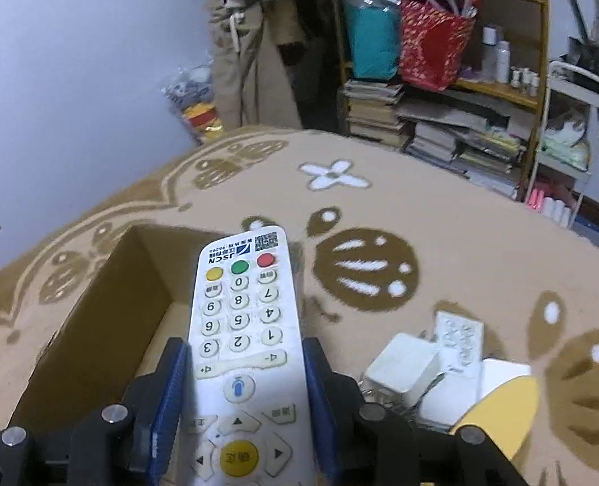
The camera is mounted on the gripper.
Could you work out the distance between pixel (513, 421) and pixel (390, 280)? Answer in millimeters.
About 186 millimeters, straight-line.
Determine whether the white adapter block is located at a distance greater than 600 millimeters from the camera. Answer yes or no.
no
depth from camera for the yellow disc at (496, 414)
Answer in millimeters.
210 millimeters from the camera.
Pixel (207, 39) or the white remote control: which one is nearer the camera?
the white remote control
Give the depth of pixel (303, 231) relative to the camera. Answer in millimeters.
401 millimeters.
